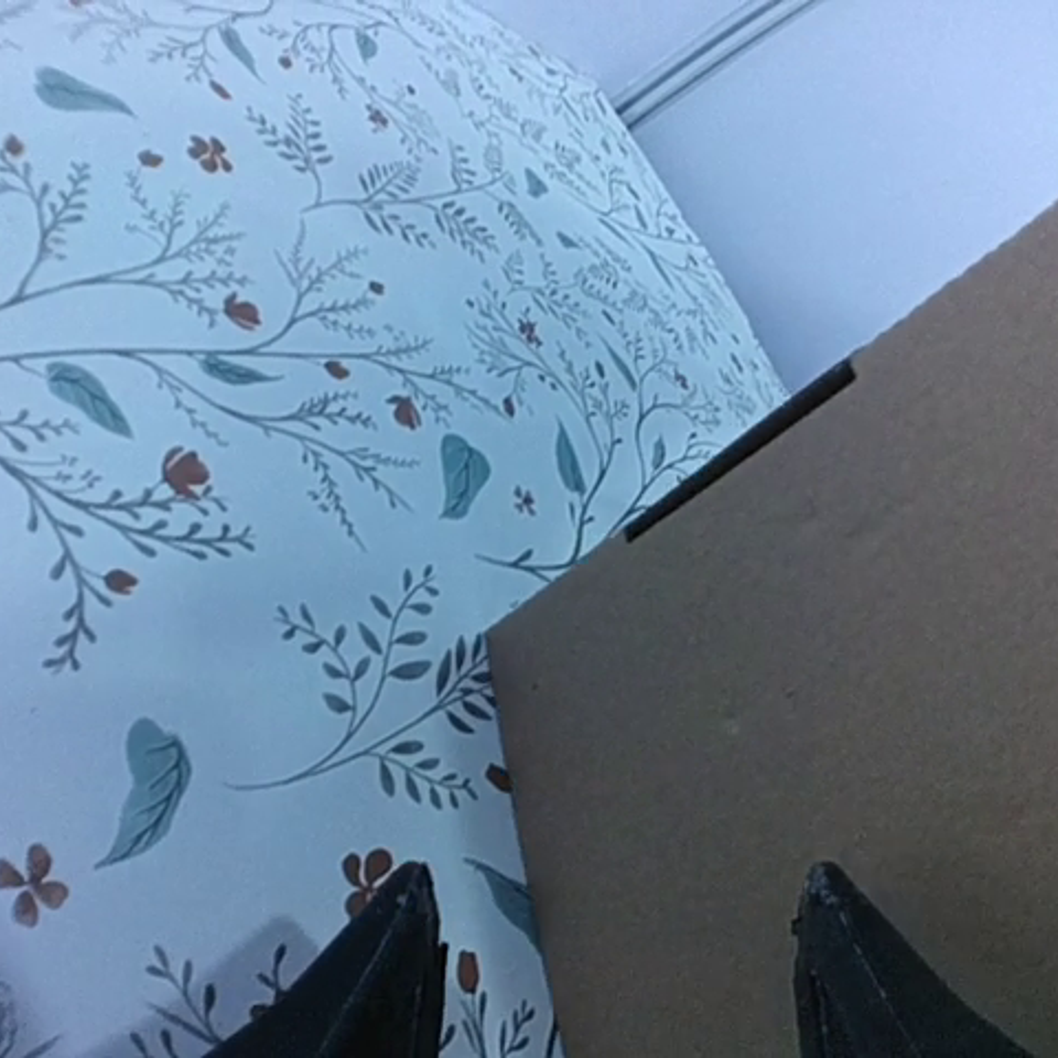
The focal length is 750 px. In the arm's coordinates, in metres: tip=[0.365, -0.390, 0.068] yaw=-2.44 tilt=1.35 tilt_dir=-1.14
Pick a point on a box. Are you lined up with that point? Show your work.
Box: at (973, 638)
Spot straight below the gripper: (353, 945)
Offset right in the image ≈ 0.027 m
Offset up in the image ≈ 0.036 m
Image right, in the arm's axes = (cos(yaw), sin(yaw)) = (cos(-2.44), sin(-2.44)) = (-0.764, -0.645)
Image up, in the arm's axes = (-sin(yaw), cos(yaw)) = (0.645, -0.764)
Move = offset right * image right + offset up * image up = 0.027 * (-0.764, -0.645) + 0.036 * (0.645, -0.764) = (0.003, -0.045) m
Goal = tip + move = (0.365, -0.390) + (0.003, -0.045) = (0.368, -0.435) m
Distance to move = sqrt(0.003^2 + (-0.045)^2) = 0.045 m
Lined up (within 0.02 m)? 0.045 >= 0.02, so no
